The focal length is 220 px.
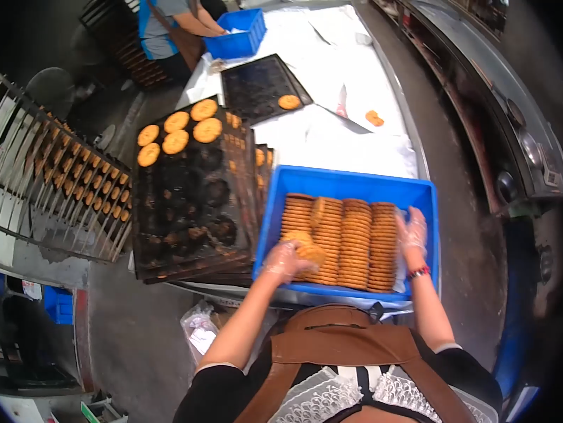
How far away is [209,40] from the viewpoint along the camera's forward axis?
1069 mm

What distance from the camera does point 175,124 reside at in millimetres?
709

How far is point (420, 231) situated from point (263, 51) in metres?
1.445

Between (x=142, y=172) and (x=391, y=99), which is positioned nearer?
(x=142, y=172)

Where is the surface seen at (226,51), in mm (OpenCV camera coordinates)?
(-364, -1114, 1169)

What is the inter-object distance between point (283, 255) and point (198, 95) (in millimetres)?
1046

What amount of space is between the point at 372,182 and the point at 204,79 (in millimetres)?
1191

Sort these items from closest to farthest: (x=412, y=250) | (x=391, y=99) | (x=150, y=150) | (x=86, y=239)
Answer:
(x=412, y=250), (x=150, y=150), (x=391, y=99), (x=86, y=239)

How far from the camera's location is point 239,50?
3.796 feet

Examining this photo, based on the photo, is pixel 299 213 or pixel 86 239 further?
pixel 86 239

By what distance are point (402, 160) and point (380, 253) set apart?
1.434ft

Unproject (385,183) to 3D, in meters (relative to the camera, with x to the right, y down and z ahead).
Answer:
(0.328, -0.083, 0.624)

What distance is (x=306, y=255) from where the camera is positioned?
535 mm

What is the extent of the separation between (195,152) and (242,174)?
0.179 m

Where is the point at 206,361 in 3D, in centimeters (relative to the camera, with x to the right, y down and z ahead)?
(-14.3, 30.3, 33.8)

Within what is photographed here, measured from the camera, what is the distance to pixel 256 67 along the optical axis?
1.110 metres

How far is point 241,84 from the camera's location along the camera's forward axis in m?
1.116

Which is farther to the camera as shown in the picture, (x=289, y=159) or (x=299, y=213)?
(x=289, y=159)

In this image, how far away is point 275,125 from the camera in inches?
37.29

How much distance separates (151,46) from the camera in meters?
0.915

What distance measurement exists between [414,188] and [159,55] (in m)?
1.599

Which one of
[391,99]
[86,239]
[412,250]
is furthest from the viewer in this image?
[86,239]

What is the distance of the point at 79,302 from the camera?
1.503 metres
